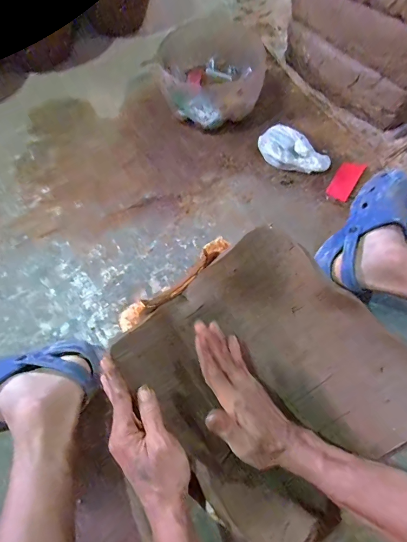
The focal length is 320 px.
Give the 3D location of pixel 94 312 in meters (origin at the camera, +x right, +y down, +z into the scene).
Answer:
(-0.201, 0.076, 0.592)

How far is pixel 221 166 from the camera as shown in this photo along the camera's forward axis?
0.725 metres

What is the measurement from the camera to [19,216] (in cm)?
68.1

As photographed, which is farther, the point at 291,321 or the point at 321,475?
the point at 291,321

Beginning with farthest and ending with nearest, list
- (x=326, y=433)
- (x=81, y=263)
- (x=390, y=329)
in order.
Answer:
(x=81, y=263)
(x=390, y=329)
(x=326, y=433)

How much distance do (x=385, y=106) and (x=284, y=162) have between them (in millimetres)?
251

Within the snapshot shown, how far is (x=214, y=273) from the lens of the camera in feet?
1.549

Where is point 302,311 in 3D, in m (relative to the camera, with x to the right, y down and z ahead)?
(0.135, 0.055, 0.439)

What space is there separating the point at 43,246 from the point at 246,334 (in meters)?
0.450

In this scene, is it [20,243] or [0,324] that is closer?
[0,324]

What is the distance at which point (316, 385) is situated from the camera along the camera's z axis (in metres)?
0.443

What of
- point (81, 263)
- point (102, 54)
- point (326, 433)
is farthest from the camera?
point (102, 54)

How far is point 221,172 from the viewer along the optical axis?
717mm

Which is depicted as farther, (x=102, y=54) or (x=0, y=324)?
(x=102, y=54)

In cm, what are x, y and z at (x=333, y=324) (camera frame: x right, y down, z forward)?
(16.9, 7.0, 41.9)

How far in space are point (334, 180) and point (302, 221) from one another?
113 mm

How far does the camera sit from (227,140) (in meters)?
0.769

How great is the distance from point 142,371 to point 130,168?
0.485 m

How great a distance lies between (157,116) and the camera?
770mm

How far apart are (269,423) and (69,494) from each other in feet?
0.835

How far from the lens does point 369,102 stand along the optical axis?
70.8 centimetres

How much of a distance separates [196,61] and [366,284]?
0.705 meters

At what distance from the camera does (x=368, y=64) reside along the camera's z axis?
2.164ft
